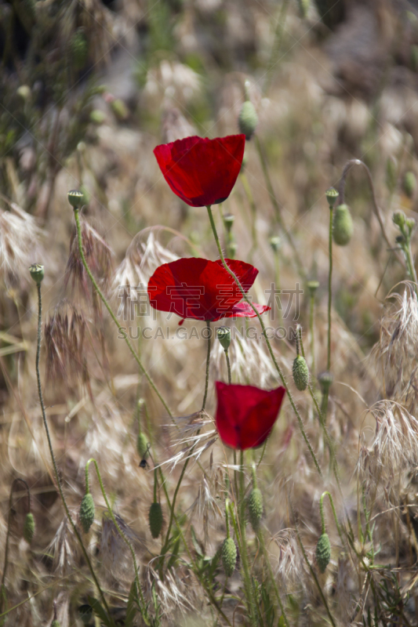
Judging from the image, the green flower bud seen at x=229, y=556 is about 1.8 cm long.
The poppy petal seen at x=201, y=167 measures 3.8 cm across.
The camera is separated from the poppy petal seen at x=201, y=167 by 36.6 cm.
